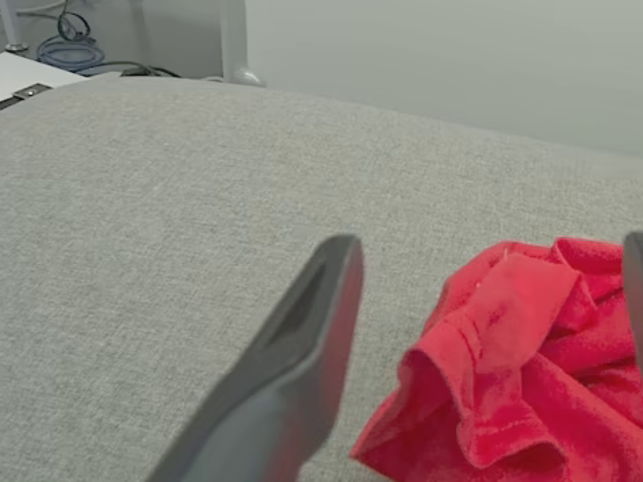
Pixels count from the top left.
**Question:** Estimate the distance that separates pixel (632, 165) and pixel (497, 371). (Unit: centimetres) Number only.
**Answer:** 28.3

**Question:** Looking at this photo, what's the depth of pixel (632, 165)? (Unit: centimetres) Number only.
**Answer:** 40.0

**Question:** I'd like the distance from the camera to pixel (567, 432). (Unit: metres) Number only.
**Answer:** 0.193

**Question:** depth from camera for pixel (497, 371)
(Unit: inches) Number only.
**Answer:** 7.0

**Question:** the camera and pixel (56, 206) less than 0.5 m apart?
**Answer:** Yes.

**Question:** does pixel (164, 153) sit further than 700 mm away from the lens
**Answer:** No.

